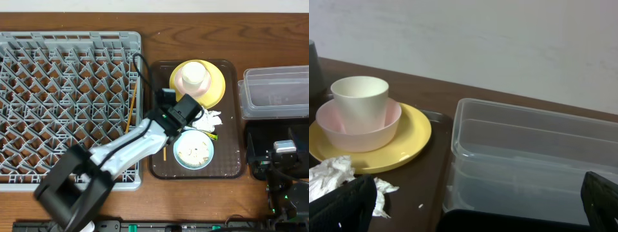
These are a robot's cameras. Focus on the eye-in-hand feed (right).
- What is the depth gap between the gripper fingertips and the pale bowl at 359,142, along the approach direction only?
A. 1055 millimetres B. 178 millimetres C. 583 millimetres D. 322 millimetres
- B
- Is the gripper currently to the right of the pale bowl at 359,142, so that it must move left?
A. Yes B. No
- A
